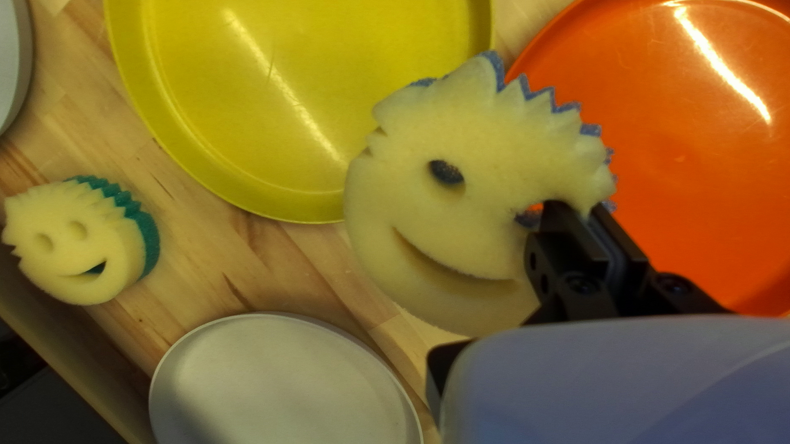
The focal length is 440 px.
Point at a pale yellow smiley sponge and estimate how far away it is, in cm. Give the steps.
Position in the image: (80, 232)
Endpoints: (23, 272), (133, 200)
Apparent size = √((133 - 23)² + (272 - 200)²) = 131 px
True size ≈ 10.3 cm
Distance = focal length × true size / apparent size = 440 × 10.3 / 131 = 34.6 cm
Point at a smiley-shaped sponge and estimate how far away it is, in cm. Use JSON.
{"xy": [478, 151], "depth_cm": 14.0}
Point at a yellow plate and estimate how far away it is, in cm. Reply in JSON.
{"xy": [259, 76], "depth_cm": 30.6}
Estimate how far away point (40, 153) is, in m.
0.35
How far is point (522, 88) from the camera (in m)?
0.13
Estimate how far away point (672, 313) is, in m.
0.10
